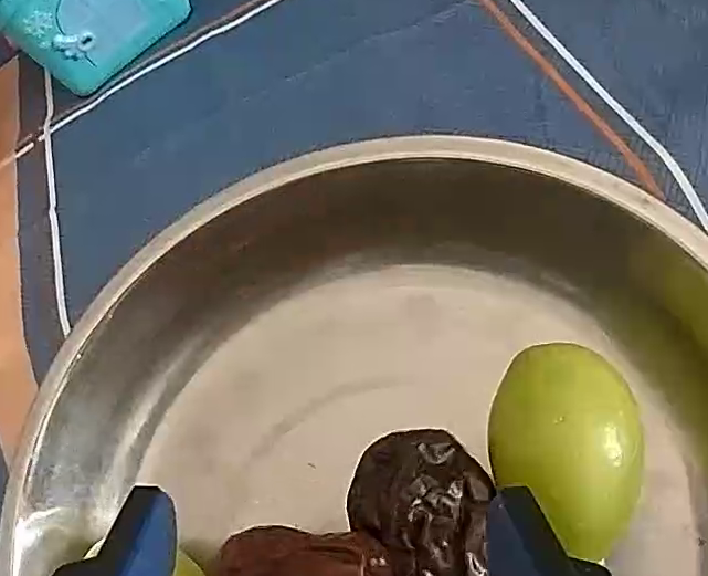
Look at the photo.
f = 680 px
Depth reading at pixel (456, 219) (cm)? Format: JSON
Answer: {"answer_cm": 19.0}
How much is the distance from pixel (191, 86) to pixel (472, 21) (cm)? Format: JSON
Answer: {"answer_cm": 11.5}
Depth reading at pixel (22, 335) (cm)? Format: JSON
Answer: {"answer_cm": 23.7}
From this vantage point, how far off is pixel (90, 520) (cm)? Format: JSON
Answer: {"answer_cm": 19.5}
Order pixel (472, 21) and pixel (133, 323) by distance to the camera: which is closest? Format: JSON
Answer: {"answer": "pixel (133, 323)"}
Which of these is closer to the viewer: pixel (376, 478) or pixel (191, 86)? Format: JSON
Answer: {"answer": "pixel (376, 478)"}
